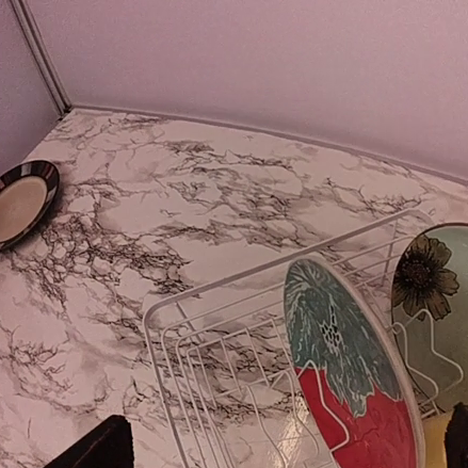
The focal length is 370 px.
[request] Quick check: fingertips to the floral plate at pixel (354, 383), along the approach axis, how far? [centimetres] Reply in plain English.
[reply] Counting only the direction the gripper points, the floral plate at pixel (354, 383) is ahead of the jaw tips by 14.1 centimetres.
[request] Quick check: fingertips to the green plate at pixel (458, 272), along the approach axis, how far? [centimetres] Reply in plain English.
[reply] Counting only the direction the gripper points, the green plate at pixel (458, 272) is ahead of the jaw tips by 21.2 centimetres.
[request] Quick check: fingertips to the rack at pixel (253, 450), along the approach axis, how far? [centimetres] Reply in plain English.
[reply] Counting only the direction the gripper points, the rack at pixel (253, 450) is ahead of the jaw tips by 16.2 centimetres.
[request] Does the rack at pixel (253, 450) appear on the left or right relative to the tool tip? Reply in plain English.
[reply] Relative to the end effector, the rack at pixel (253, 450) falls on the left.
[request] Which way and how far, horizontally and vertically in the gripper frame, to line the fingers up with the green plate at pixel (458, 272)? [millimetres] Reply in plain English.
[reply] To line the gripper up with the green plate at pixel (458, 272) in its own frame, it should move 162 millimetres right and 66 millimetres down.
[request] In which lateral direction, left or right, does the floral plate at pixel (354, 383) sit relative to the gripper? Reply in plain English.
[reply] In the photo, the floral plate at pixel (354, 383) is found to the right of the gripper.
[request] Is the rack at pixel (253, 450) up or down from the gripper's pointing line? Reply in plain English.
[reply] In the end effector's frame, the vertical direction toward the rack at pixel (253, 450) is down.
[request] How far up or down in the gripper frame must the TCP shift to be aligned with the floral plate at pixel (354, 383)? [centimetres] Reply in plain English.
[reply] In the gripper's own frame, the vertical correction needed to align with the floral plate at pixel (354, 383) is 12.5 centimetres down.
